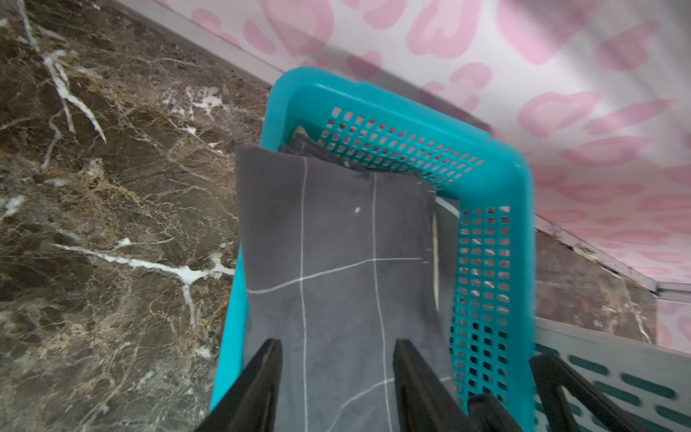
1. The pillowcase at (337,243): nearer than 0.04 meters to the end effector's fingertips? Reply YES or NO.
NO
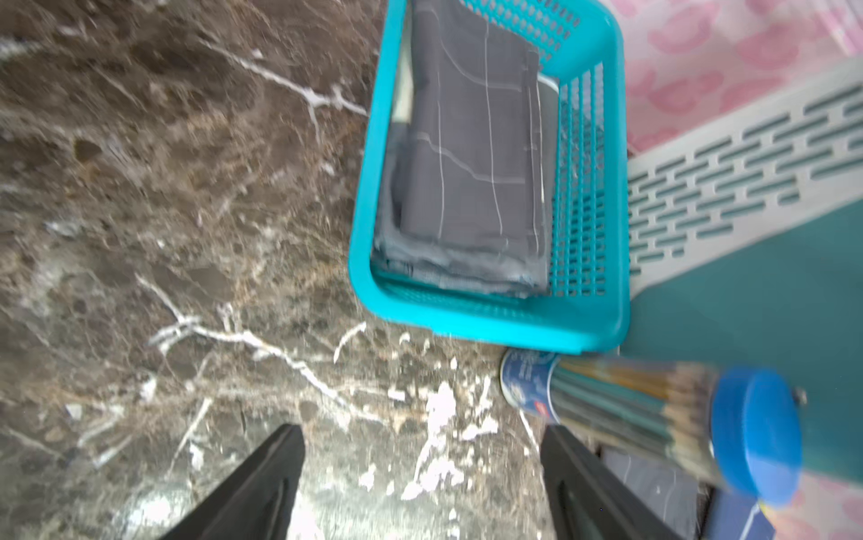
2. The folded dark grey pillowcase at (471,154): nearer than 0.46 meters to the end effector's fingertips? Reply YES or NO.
YES
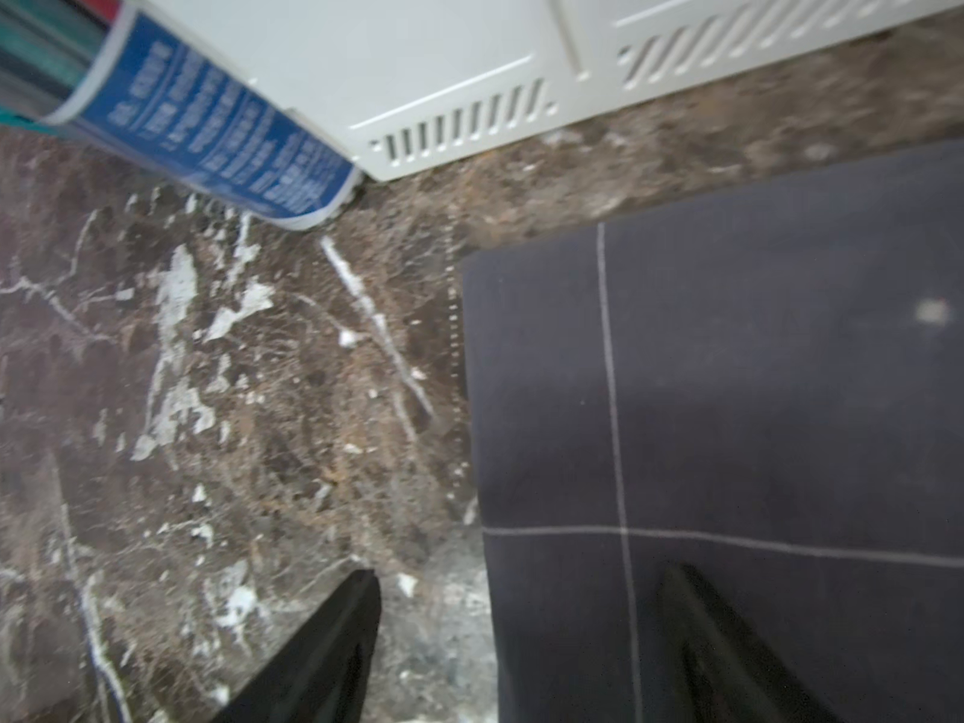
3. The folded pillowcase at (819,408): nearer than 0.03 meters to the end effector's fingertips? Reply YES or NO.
NO
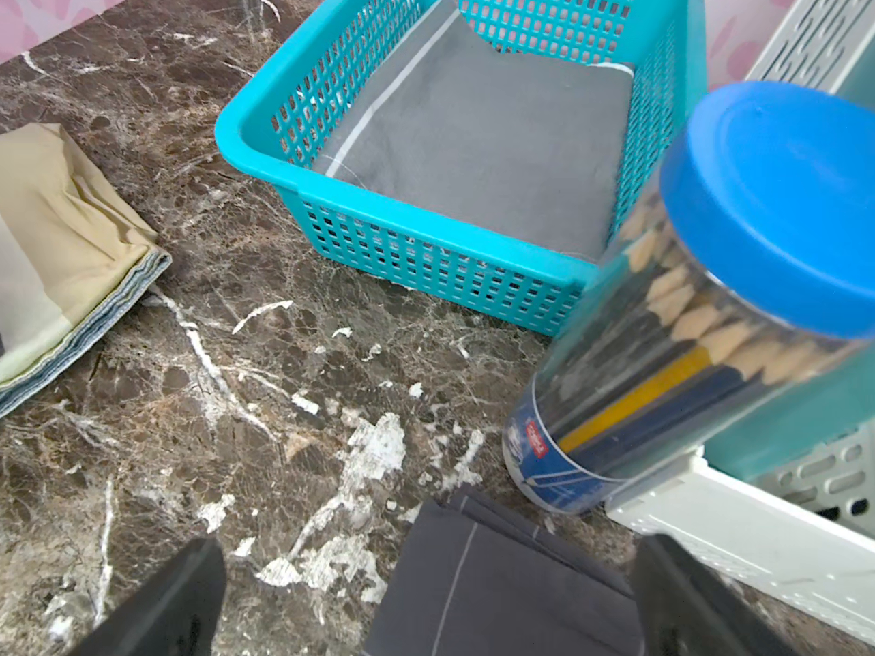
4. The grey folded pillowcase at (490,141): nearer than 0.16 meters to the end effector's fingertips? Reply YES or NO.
NO
